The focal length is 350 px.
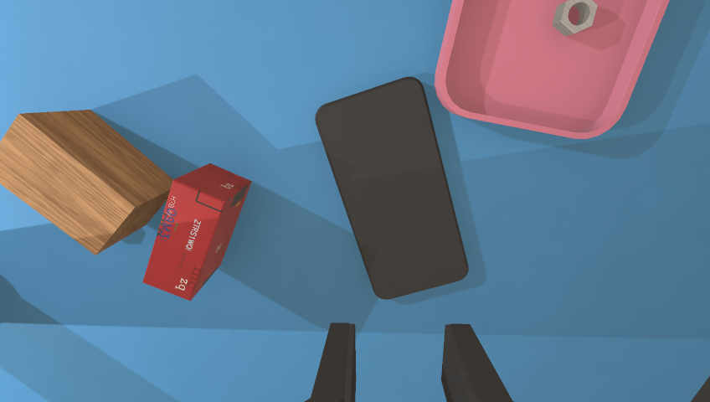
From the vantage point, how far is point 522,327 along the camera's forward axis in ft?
0.950

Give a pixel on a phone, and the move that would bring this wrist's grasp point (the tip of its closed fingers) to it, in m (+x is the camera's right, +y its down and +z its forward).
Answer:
(393, 187), offset (0.014, -0.059, 0.136)

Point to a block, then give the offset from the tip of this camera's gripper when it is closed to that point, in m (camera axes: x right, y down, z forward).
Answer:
(81, 176), offset (-0.175, -0.063, 0.092)

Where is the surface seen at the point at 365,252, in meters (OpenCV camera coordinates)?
(0.008, 0.039, 0.264)

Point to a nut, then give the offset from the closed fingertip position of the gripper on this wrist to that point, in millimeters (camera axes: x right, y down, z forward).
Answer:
(583,20), offset (126, -160, 100)

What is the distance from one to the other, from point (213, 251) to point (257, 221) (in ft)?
0.146

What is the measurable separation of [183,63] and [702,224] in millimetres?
394

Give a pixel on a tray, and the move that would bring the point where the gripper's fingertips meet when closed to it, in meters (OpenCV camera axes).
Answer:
(544, 64), offset (0.110, -0.139, 0.114)

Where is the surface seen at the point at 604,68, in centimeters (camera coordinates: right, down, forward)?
(16.4, -8.7, 22.6)

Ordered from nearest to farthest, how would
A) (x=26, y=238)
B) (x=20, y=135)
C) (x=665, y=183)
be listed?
(x=20, y=135)
(x=665, y=183)
(x=26, y=238)

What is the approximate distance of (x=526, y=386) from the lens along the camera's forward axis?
307mm

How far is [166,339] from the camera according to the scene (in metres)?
0.301

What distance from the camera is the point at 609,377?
0.302 m

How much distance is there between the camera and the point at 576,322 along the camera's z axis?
28.7 cm

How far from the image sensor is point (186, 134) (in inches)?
9.78

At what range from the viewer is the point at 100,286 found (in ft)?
0.942

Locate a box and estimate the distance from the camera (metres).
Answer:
(195, 229), 0.213 metres

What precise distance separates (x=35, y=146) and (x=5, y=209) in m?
0.118

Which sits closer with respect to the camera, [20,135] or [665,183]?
[20,135]

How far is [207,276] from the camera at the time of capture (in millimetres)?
247

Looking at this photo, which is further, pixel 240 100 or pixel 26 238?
pixel 26 238

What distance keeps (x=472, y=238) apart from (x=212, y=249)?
189mm
